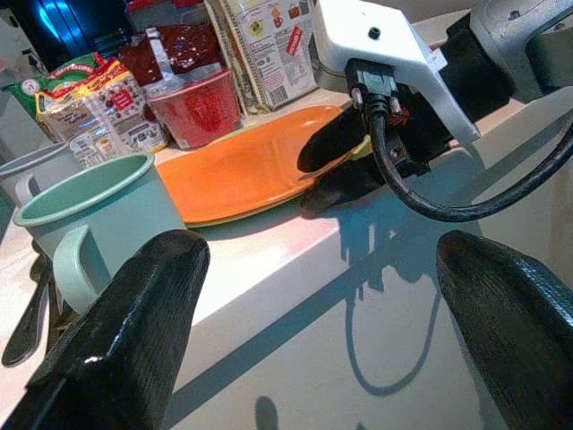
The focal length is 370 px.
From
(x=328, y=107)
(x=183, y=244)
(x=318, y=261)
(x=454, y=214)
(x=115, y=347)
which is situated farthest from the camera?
(x=328, y=107)

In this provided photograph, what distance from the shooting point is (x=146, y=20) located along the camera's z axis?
0.60 meters

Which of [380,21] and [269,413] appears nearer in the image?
[380,21]

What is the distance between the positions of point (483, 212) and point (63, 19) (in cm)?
71.7

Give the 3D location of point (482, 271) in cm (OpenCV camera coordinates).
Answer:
(4.3, 1.2, 8.0)

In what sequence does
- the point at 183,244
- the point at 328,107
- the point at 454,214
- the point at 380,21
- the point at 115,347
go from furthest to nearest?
the point at 328,107 > the point at 380,21 > the point at 454,214 > the point at 183,244 > the point at 115,347

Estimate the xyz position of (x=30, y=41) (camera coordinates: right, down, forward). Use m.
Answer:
(-0.424, -0.288, 0.596)

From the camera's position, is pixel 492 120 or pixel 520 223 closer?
pixel 492 120

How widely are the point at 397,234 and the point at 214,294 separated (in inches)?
6.19

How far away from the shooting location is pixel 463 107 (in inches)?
7.48

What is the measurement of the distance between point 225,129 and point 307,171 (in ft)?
0.86

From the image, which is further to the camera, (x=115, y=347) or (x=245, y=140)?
(x=245, y=140)

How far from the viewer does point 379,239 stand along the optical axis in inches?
10.49

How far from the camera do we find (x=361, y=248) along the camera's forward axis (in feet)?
0.85

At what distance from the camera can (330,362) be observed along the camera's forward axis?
12.15 inches

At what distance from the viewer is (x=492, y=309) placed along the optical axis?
7.6 cm

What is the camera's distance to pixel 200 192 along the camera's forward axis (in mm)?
346

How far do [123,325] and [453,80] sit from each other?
19.0 cm

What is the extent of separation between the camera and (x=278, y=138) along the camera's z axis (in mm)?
415

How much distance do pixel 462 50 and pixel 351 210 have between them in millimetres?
118

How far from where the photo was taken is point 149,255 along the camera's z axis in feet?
0.26

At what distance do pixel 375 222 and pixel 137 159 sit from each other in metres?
0.17

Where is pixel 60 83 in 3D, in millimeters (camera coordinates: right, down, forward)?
(-359, -209, 568)
